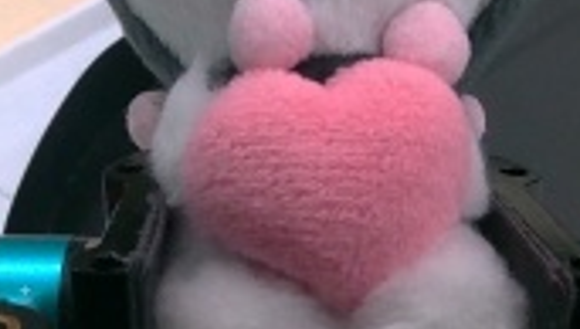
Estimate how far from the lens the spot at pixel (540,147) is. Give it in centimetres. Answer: 23.7 cm
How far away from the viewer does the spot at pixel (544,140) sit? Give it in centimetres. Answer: 23.9 cm
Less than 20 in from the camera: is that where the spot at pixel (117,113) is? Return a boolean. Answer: True
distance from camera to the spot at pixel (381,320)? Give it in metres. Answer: 0.068 m
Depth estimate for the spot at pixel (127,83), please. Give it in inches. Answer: 9.4 in
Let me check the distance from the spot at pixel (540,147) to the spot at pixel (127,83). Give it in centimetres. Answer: 13.4 cm
